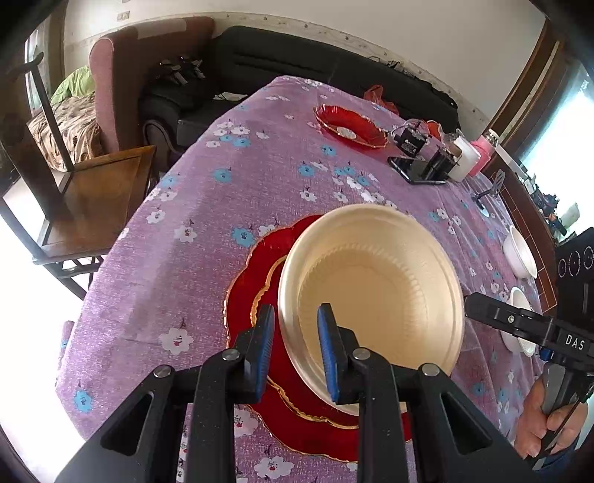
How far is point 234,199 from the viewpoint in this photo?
0.264 metres

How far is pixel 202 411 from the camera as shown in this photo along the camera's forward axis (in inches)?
1.92

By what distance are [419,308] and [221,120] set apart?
1.395 feet

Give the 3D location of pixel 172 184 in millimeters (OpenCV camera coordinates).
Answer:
(-157, -83, 251)

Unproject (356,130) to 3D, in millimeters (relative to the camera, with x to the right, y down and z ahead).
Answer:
(144, -289, 484)

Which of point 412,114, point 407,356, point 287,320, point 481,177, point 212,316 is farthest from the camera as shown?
point 412,114

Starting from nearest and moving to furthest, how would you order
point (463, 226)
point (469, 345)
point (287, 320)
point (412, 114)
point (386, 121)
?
1. point (287, 320)
2. point (469, 345)
3. point (463, 226)
4. point (386, 121)
5. point (412, 114)

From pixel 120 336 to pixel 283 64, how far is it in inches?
68.71

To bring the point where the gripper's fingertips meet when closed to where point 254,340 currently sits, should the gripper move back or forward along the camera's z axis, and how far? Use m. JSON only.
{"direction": "back", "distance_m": 0.044}

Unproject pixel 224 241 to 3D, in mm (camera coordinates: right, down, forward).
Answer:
(-75, -9, 230)

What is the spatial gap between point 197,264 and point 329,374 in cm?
17.5

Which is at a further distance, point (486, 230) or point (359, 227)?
point (486, 230)

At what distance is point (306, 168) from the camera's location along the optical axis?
33.9 centimetres

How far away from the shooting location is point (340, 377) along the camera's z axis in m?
0.069

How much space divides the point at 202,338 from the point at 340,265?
129mm

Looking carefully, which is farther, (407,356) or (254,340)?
(407,356)

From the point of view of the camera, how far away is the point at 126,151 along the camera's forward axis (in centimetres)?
65.7

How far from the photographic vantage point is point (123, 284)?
17.2 centimetres

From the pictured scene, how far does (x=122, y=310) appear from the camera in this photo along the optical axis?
0.523 ft

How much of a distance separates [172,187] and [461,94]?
2.289 meters

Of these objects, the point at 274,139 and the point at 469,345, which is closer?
the point at 469,345

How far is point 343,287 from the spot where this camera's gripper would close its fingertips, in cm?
4.5

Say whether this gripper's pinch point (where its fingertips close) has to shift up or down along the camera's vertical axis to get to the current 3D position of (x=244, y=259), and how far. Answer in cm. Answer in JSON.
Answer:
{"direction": "up", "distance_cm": 2.5}

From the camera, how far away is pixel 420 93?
3.965 feet

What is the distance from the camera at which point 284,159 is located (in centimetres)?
33.4

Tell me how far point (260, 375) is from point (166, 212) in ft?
0.733

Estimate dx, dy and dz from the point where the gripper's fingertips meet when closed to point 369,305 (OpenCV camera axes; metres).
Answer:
(0.054, 0.006, 0.029)
